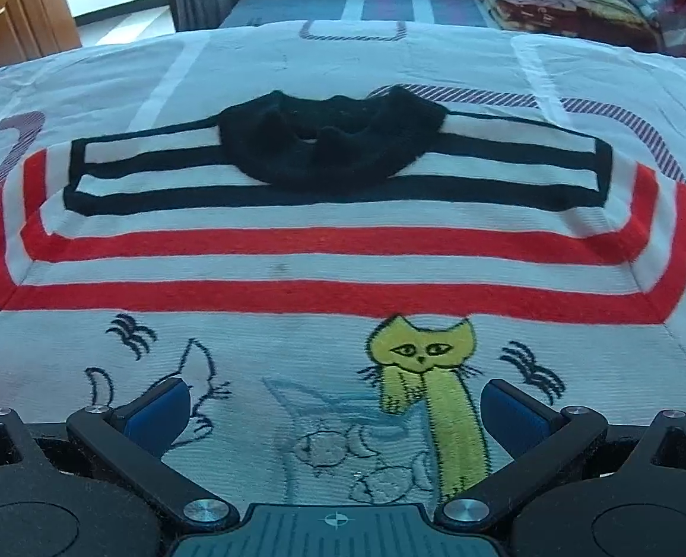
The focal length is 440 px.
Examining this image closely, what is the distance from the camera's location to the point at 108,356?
0.196 metres

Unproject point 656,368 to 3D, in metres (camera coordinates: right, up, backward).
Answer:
(0.153, -0.044, -0.175)

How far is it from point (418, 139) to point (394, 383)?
166 mm

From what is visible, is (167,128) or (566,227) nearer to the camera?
(566,227)

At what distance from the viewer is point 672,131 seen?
299 mm

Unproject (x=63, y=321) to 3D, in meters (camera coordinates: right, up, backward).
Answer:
(-0.152, -0.023, -0.207)

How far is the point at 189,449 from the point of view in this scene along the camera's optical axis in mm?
171

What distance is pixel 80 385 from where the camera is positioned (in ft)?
0.613

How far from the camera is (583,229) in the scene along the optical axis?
0.753 ft

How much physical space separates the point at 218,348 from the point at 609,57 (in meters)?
0.476

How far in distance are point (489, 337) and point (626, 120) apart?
260mm

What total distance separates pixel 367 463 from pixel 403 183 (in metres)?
0.160

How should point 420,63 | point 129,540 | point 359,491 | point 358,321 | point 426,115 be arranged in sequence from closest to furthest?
point 129,540, point 359,491, point 358,321, point 426,115, point 420,63

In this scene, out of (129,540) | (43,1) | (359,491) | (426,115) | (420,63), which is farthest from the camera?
(43,1)

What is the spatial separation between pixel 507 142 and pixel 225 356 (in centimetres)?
22.1

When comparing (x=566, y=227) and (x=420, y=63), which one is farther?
(x=420, y=63)

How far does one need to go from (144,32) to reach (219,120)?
9.412 feet

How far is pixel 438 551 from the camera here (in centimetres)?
5.2

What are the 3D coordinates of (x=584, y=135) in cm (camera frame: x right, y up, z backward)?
(17.4, 10.3, -27.5)

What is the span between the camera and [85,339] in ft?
0.661

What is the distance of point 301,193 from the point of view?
256 mm

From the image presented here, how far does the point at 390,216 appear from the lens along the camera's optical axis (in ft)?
0.793

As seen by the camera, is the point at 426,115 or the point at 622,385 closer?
the point at 622,385
